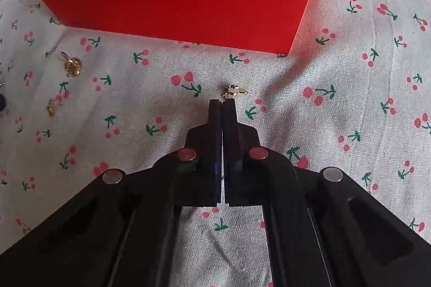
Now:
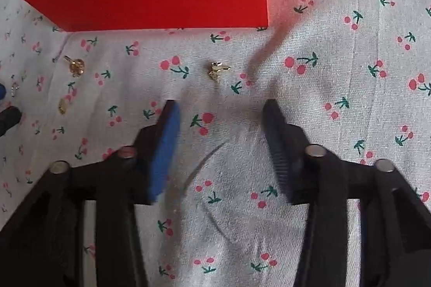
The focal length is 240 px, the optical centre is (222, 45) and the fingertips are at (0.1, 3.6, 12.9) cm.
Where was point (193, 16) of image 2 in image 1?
[214, 32]
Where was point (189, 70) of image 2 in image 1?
[202, 89]
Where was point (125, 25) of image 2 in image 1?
[135, 30]
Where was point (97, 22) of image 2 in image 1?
[104, 21]
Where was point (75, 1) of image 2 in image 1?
out of view
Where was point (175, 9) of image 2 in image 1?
[199, 22]
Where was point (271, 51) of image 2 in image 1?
[291, 79]
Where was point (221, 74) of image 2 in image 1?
[236, 97]
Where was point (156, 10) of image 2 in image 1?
[177, 20]
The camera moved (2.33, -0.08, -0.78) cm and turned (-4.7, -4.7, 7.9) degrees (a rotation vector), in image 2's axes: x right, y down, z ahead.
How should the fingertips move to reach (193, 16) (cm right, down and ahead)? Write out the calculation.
In image 1: (214, 32)
Lens distortion: small
Corrected for the turn = (214, 32) rotated by (4.7, 4.7, -7.9) degrees = (231, 12)
Parallax in x = 231 - 193 = 38 px
Pixels from centre = 231 - 222 = 9 px
Depth = (focal length * move right - pixels from centre * move ahead) / parallax = (240 * 2.33 - 9 * (-0.78)) / 38 = (559.2 - (-7.02)) / 38 = 566.22 / 38 = 14.9 cm
Right of the camera = (x - centre x) * depth / focal length = (193 - 222) * 14.9 / 240 = -1.8 cm
Down from the camera = (y - centre y) * depth / focal length = (16 - 45) * 14.9 / 240 = -1.8 cm
From the fingertips = (right, down, depth) - fingertips = (-1.8, -1.8, 14.9) - (0.1, 3.6, 12.9) = (-1.9, -5.4, 2.0) cm
Between the fingers? no
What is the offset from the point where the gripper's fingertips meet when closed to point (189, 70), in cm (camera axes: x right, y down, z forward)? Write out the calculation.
In image 1: (202, 89)
Lens distortion: small
Corrected for the turn = (202, 89) rotated by (4.7, 4.7, -7.9) degrees = (227, 70)
Parallax in x = 227 - 189 = 38 px
Pixels from centre = 227 - 222 = 5 px
Depth = (focal length * move right - pixels from centre * move ahead) / parallax = (240 * 2.33 - 5 * (-0.78)) / 38 = (559.2 - (-3.9)) / 38 = 563.1 / 38 = 14.8 cm
Right of the camera = (x - centre x) * depth / focal length = (189 - 222) * 14.8 / 240 = -2.0 cm
Down from the camera = (y - centre y) * depth / focal length = (70 - 45) * 14.8 / 240 = 1.5 cm
From the fingertips = (right, down, depth) - fingertips = (-2.0, 1.5, 14.8) - (0.1, 3.6, 12.9) = (-2.1, -2.1, 1.9) cm
Between the fingers? no
